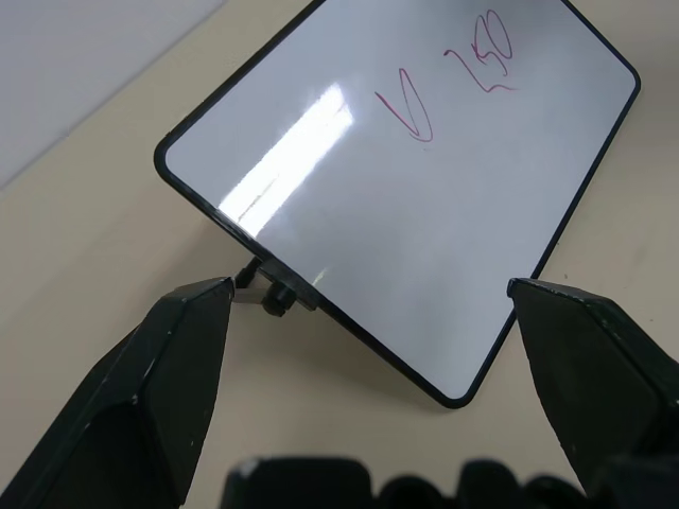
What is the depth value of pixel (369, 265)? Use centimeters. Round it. 20
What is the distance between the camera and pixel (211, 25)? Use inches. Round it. 17
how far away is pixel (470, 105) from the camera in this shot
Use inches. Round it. 10
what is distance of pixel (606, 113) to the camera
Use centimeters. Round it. 27
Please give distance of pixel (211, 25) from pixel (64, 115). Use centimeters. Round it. 17
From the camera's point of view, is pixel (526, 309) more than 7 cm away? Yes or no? Yes
